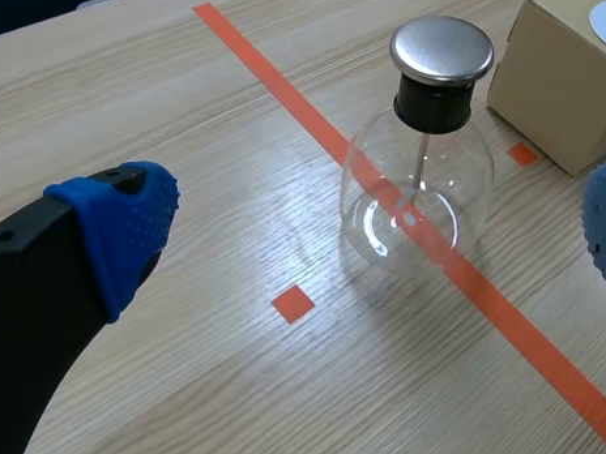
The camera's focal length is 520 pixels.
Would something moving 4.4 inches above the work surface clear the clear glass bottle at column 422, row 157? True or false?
false
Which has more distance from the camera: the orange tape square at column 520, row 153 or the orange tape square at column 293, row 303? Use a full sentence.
Between the orange tape square at column 293, row 303 and the orange tape square at column 520, row 153, the greater distance from the camera belongs to the orange tape square at column 520, row 153.
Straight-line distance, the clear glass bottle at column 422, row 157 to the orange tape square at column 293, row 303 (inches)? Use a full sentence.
The clear glass bottle at column 422, row 157 and the orange tape square at column 293, row 303 sit about 5 inches from each other.
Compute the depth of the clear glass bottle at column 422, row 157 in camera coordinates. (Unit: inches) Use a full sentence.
Along the camera's viewing axis, the clear glass bottle at column 422, row 157 is 11 inches out.
